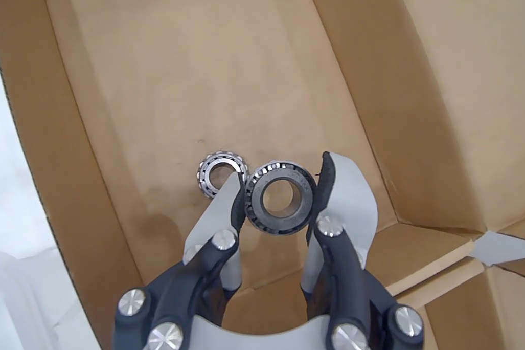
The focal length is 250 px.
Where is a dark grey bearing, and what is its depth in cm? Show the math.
Position in the image: (281, 223)
Edge pixels: (280, 161), (280, 235)
Apparent size = 235 - 161 = 74 px
True size ≈ 3.7 cm
Distance = focal length · true size / apparent size = 250 · 3.7 / 74 = 12.5 cm
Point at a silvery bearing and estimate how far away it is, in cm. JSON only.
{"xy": [205, 170], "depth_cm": 16.8}
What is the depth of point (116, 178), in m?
0.171
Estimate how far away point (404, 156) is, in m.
0.165
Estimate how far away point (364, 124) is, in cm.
18.8
